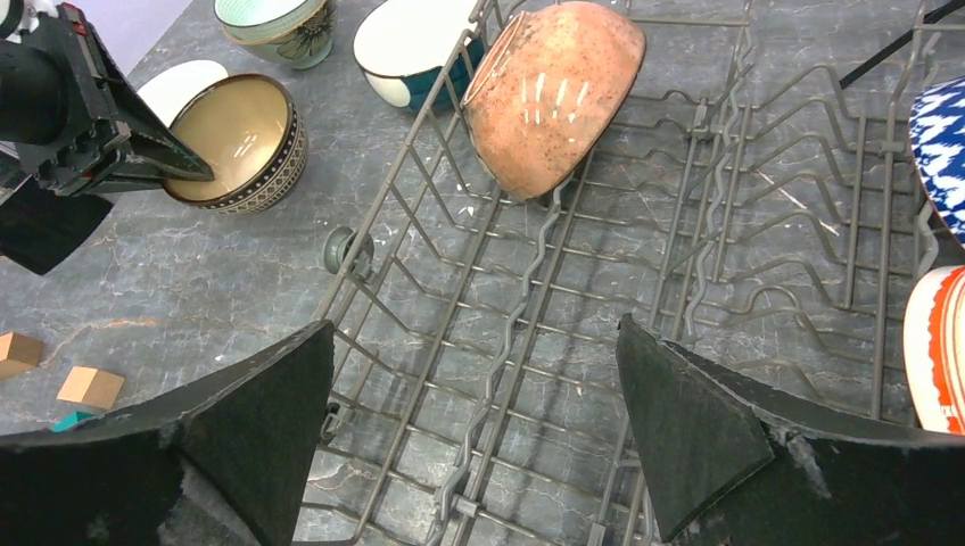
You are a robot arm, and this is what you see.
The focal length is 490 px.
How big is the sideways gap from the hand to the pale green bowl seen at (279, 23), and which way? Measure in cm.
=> 17.9 centimeters to the left
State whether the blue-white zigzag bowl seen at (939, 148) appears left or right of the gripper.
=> Right
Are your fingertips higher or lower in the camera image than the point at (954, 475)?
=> Higher
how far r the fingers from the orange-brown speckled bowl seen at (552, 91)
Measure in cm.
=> 16.6 centimeters
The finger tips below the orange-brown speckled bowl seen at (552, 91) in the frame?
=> Yes
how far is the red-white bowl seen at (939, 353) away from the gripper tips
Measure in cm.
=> 18.4 centimeters
